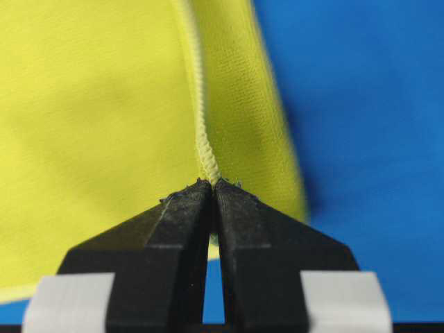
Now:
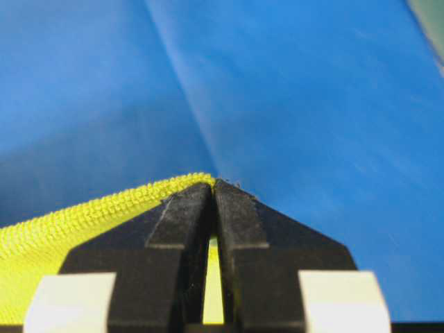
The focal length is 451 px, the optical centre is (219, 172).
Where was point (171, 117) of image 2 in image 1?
[375, 17]
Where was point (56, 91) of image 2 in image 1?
out of view
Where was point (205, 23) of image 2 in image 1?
out of view
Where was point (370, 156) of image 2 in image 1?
out of view
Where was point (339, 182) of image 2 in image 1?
out of view
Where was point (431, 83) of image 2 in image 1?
out of view
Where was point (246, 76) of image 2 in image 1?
out of view
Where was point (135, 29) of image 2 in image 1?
out of view
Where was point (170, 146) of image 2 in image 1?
[373, 51]
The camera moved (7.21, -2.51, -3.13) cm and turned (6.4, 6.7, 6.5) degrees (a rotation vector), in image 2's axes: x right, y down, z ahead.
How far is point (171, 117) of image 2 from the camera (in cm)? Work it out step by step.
In image 1: (375, 17)
Lens distortion: small
Without the rotation = (375, 17) rotated by (-6.4, -6.7, -6.5) degrees = (300, 63)
Parallax in x = 300 - 171 = 129 px
Pixels from centre = 300 - 219 = 81 px
Depth = (focal length × move right - pixels from centre × move ahead) / parallax = (451 × 7.21 - 81 × (-3.13)) / 129 = (3251.71 - (-253.53)) / 129 = 3505.24 / 129 = 27.2 cm
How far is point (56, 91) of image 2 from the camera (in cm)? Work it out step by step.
In image 1: out of view, so can't triangulate
Depth by eye ≈ 26.9 cm
